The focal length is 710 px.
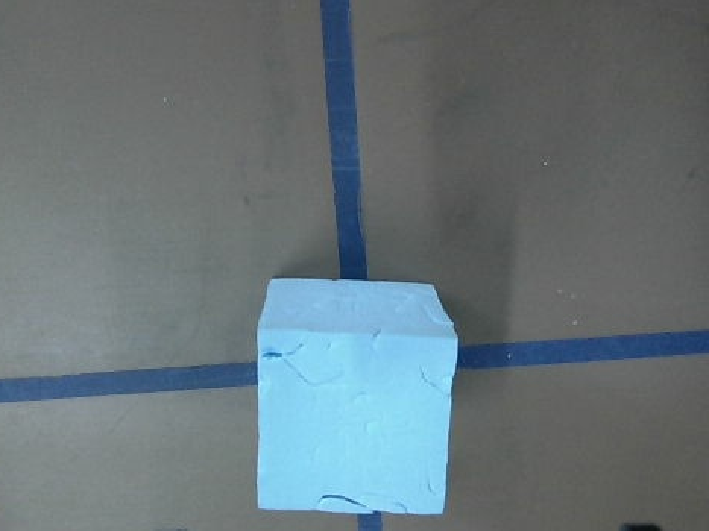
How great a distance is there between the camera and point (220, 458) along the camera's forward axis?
280 mm

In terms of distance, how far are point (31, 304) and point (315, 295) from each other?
109 mm

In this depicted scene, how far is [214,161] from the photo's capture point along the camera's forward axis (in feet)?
0.82

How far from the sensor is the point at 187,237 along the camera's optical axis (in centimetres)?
25.7

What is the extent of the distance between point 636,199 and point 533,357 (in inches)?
2.74

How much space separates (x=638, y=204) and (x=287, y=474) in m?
0.16

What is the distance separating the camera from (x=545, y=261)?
262 mm

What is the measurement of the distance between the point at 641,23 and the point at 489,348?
0.412 ft

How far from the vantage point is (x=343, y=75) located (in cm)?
24.4

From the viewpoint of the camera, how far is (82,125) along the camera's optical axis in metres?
0.25

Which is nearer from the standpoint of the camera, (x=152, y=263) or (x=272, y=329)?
(x=272, y=329)

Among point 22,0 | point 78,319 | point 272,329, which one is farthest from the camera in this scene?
point 78,319

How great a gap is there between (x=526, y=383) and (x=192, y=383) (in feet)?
0.43

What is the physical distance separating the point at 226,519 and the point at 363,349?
126mm

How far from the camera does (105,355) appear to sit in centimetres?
26.7

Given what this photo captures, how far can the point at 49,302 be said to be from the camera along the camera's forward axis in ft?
0.86

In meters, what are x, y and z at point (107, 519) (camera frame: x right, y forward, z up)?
(-0.102, 0.286, -0.105)

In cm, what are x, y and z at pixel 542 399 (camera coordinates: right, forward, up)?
(7.4, 27.7, -5.3)

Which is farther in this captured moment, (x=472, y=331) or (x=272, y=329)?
(x=472, y=331)

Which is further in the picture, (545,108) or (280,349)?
(545,108)

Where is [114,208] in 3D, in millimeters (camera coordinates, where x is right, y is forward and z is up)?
(-86, 253, 20)

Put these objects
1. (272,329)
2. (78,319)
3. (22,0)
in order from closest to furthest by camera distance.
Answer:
(272,329)
(22,0)
(78,319)

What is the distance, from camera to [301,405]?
0.691 feet
